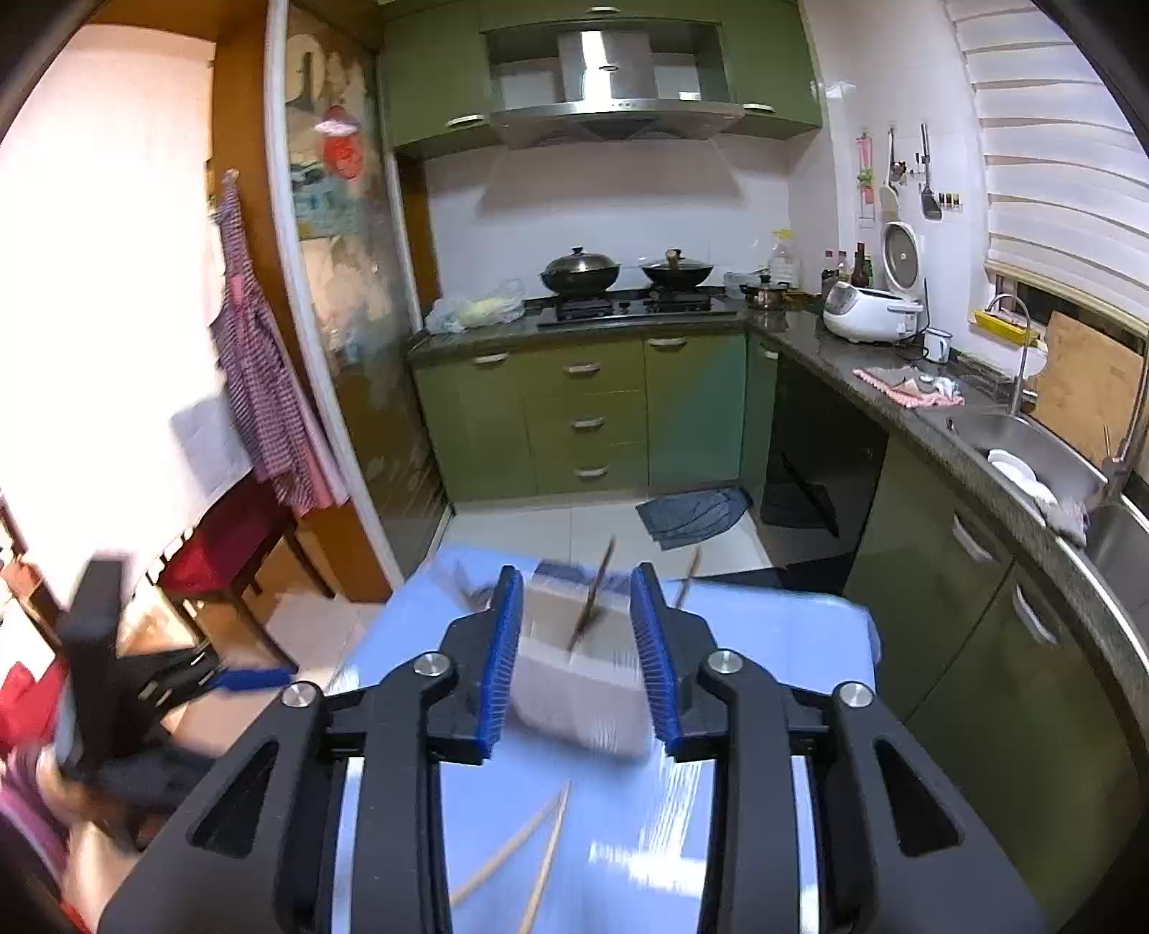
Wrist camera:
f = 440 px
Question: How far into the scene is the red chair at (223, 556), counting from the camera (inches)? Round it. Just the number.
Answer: 41

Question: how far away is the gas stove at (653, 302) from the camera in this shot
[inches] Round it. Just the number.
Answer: 64

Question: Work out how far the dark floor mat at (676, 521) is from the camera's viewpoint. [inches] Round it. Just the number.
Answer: 70

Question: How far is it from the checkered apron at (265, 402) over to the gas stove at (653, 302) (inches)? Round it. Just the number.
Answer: 56

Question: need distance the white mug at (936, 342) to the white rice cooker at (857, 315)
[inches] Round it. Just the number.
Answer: 11

